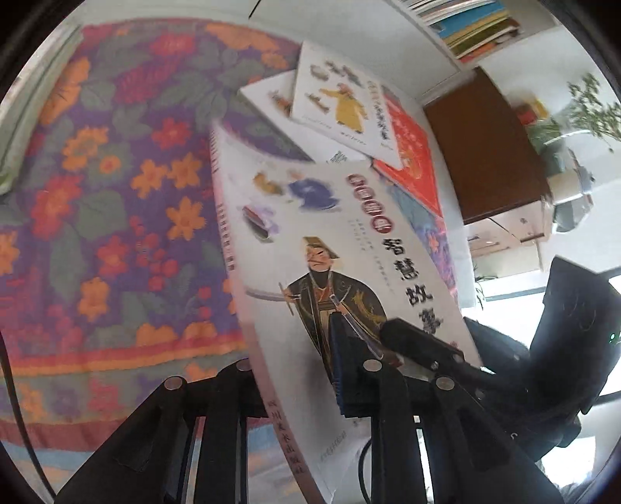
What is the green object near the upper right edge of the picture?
A leafy plant
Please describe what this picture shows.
A black gripper holds an illustrated book with Chinese characters on its cover above a surface with a colourful floral cloth, with further books and a brown piece of furniture in view.
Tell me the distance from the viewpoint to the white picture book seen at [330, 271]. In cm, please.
15.4 centimetres
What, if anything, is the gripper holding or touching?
The gripper is holding a white book with an illustrated figure on its cover.
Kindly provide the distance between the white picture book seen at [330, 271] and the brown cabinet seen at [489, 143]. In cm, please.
53.7 centimetres
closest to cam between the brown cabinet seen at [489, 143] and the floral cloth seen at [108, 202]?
the floral cloth
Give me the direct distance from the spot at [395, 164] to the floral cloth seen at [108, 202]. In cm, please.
33.9 centimetres
